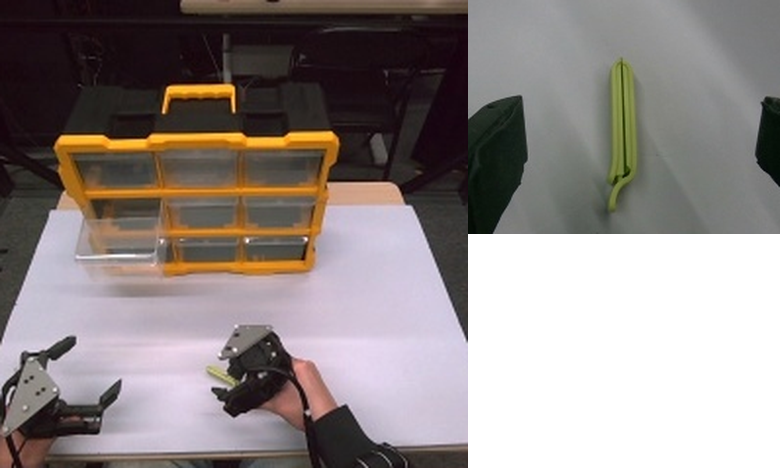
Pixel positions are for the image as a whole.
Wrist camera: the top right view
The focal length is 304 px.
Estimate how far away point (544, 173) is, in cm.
13.3
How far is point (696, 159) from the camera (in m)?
0.14
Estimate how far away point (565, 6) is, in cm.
16.7
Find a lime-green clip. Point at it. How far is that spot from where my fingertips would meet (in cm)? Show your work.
Where the fingertips would meet: pixel (640, 112), depth ≈ 11.2 cm
Lime-green clip: pixel (624, 130), depth ≈ 13.8 cm
Forward = object depth − fingertip depth = 13.8 − 11.2 = 2.6 cm
Right of the fingertips ≈ -0.5 cm
Down from the fingertips ≈ 1.0 cm
Total distance = √(forward² + right² + down²) = √(2.6² + (-0.5)² + 1.0²) = 2.8 cm
